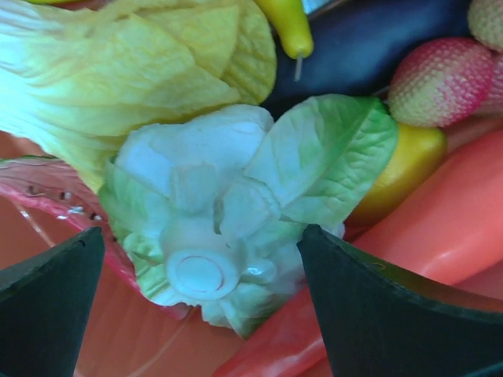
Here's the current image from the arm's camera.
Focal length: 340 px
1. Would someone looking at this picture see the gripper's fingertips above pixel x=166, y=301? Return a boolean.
True
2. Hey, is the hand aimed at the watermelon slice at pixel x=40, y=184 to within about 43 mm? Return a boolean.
False
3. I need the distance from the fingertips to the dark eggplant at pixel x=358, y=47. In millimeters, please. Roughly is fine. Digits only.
115
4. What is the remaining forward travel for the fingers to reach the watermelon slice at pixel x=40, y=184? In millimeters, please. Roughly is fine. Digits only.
54
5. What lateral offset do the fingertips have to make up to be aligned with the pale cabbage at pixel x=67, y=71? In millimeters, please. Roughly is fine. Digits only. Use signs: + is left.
58
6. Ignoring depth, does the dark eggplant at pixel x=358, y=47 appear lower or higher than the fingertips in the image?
Higher
